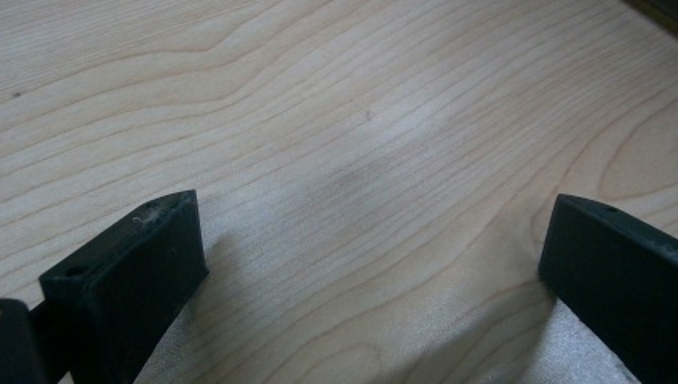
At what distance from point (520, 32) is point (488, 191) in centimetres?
7.3

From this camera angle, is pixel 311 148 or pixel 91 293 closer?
pixel 91 293

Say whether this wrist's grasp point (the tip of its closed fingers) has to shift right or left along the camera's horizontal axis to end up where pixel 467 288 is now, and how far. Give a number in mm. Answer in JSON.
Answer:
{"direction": "right", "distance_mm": 25}

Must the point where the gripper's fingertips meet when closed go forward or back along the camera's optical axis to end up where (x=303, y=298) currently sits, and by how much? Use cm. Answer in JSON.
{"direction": "back", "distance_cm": 2.1}

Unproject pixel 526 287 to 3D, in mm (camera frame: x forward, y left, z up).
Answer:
(94, -51, -26)

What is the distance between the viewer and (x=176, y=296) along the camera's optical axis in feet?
0.242

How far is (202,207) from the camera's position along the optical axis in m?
0.103

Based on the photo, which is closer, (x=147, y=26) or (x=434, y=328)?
(x=434, y=328)

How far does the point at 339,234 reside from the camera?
0.100 m

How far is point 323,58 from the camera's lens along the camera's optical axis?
0.129 meters

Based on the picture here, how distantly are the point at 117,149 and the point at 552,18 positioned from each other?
16.9 centimetres

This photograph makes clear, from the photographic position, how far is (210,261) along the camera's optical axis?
0.317ft

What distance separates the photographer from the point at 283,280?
0.094m

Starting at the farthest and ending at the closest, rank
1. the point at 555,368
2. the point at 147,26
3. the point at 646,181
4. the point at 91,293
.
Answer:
the point at 147,26
the point at 646,181
the point at 555,368
the point at 91,293

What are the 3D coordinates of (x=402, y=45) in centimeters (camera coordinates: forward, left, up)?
(13.1, -2.4, 5.6)

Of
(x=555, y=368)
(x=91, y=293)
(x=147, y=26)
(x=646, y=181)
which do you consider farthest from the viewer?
(x=147, y=26)

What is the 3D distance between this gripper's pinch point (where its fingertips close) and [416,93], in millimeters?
46

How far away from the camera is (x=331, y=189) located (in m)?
0.106

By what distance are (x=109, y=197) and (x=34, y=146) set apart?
0.035m

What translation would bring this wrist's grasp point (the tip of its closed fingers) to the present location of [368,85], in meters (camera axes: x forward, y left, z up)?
(0.009, -0.001, 0.045)

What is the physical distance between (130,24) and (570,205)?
161 mm

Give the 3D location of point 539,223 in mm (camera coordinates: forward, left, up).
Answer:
(101, -59, -9)

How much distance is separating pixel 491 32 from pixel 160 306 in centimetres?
14.4

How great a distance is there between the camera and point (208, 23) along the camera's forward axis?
0.447 feet

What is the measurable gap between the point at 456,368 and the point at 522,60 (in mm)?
110

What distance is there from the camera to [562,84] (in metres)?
0.124

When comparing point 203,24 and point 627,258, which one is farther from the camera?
point 203,24
